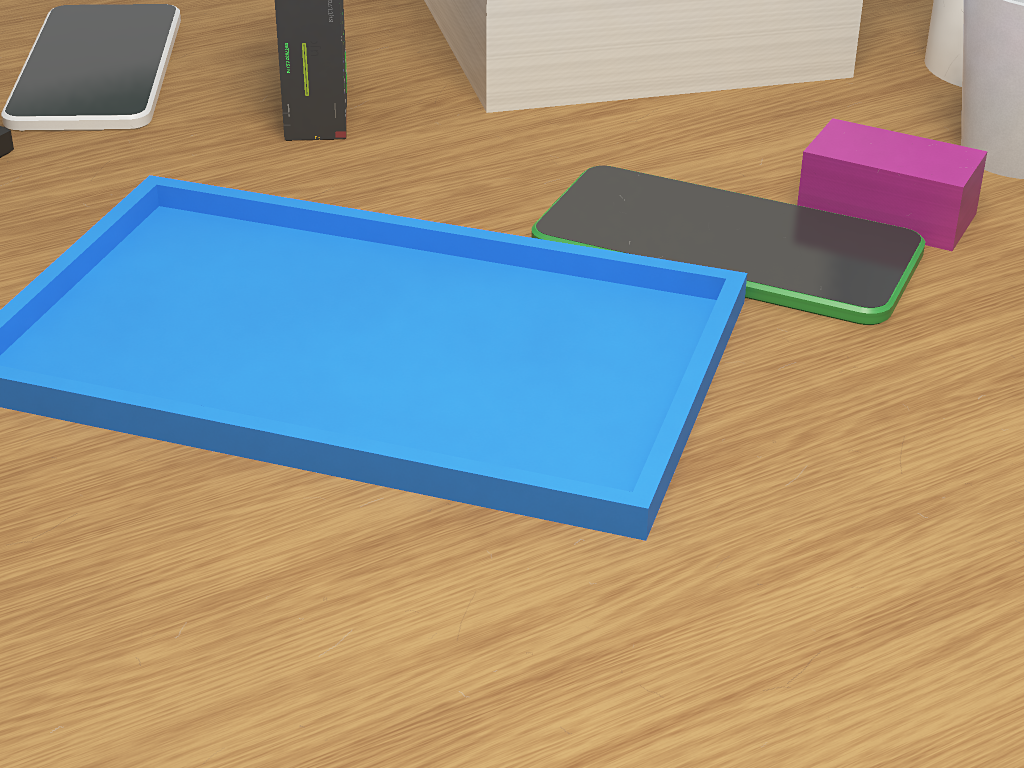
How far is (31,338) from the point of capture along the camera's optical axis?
0.684m

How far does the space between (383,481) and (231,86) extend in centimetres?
35.9

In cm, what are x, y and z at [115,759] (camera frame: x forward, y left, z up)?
(49.9, 11.5, -10.9)

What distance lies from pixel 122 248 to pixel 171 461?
0.519ft

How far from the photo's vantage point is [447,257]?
741 millimetres

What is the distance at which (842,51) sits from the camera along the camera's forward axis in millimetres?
902

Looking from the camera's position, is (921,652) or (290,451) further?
(290,451)

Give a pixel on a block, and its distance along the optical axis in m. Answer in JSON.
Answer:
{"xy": [893, 180], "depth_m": 0.752}

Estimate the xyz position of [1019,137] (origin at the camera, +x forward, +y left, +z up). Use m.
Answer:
(0.801, -0.237, 0.115)

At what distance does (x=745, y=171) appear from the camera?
2.687 ft

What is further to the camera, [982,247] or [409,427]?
[982,247]

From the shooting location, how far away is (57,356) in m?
0.673

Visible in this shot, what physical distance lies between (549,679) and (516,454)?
0.114m

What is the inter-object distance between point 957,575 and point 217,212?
37.1cm

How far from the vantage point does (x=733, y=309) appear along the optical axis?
0.690 m

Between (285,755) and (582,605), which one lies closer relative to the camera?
(285,755)

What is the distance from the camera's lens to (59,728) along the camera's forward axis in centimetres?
51.0

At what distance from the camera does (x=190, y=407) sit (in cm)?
62.5
